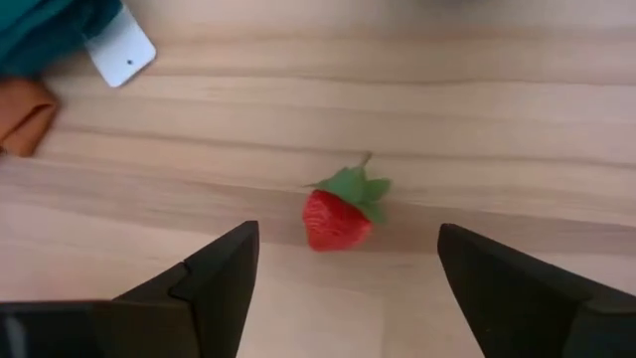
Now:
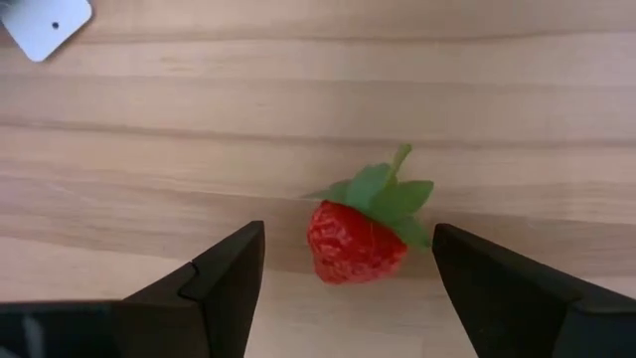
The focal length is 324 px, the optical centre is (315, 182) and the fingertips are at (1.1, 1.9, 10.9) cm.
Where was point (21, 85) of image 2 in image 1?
[101, 104]
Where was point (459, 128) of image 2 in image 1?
[415, 144]
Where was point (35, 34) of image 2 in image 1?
[114, 67]
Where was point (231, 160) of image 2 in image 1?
[250, 162]
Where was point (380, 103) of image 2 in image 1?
[359, 125]
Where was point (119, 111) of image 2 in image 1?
[171, 125]
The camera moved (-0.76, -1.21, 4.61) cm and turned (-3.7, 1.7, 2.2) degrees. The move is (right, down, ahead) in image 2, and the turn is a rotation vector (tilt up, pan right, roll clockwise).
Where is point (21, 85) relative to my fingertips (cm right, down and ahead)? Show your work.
In image 1: (101, 104)
Lens distortion: small
Corrected for the turn = (101, 104) rotated by (3.7, -1.7, -2.2) degrees = (80, 88)
Parallax in x = 80 - 21 = 59 px
Pixels from centre = 80 - 315 = -235 px
Depth = (focal length * move right - pixels from centre * move ahead) / parallax = (324 * (-0.76) - (-235) * 4.61) / 59 = (-246.24 - (-1083.35)) / 59 = 837.11 / 59 = 14.2 cm
Right of the camera: about -13.1 cm
Down from the camera: about -4.3 cm
From the fingertips = (right, down, depth) - fingertips = (-13.1, -4.3, 14.2) - (1.1, 1.9, 10.9) = (-14.2, -6.2, 3.3) cm
Between the fingers? no
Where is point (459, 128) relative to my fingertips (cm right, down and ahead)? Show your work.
In image 1: (415, 144)
Lens distortion: small
Corrected for the turn = (415, 144) rotated by (3.7, -1.7, -2.2) degrees = (404, 119)
Parallax in x = 404 - 459 = -55 px
Pixels from centre = 404 - 315 = 89 px
Depth = (focal length * move right - pixels from centre * move ahead) / parallax = (324 * (-0.76) - 89 * 4.61) / (-55) = (-246.24 - 410.29) / (-55) = -656.53 / (-55) = 11.9 cm
Right of the camera = (x - centre x) * depth / focal length = (459 - 315) * 11.9 / 324 = 5.3 cm
Down from the camera = (y - centre y) * depth / focal length = (128 - 182) * 11.9 / 324 = -2.0 cm
From the fingertips = (right, down, depth) - fingertips = (5.3, -2.0, 11.9) - (1.1, 1.9, 10.9) = (4.2, -3.9, 1.0) cm
Between the fingers? no
